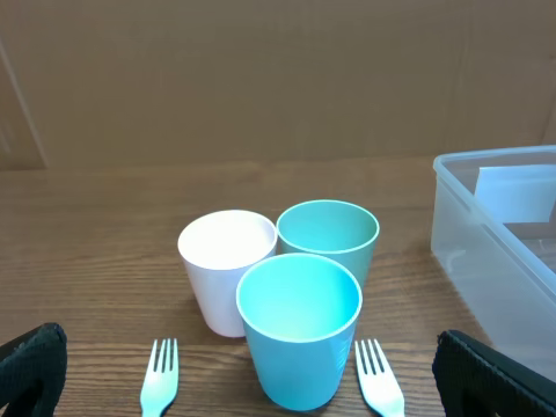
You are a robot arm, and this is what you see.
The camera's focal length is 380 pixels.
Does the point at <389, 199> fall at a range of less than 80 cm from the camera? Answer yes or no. yes
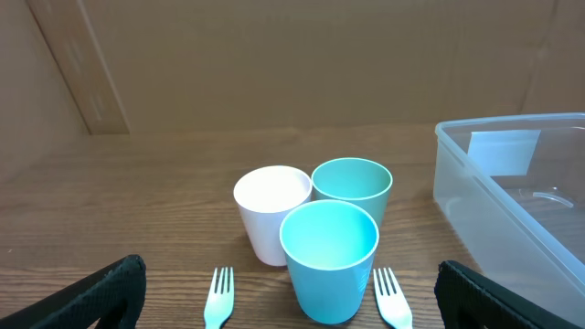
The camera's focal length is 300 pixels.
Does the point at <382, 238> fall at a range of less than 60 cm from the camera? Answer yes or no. yes
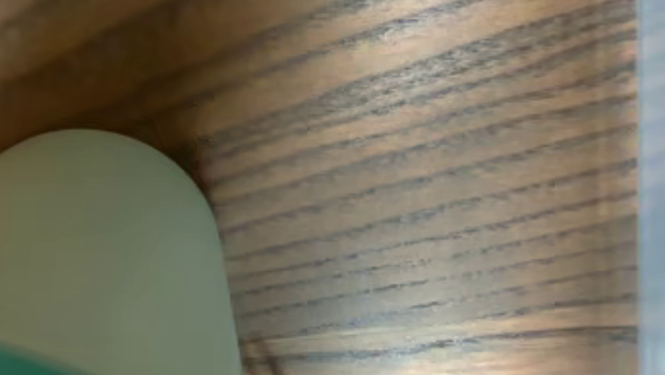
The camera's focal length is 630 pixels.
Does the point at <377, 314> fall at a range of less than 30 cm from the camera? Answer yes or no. yes
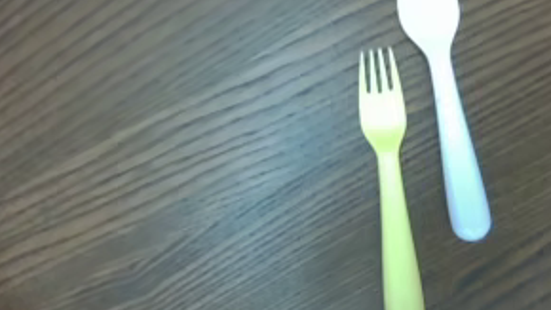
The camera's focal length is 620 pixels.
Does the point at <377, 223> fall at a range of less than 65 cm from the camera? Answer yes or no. yes
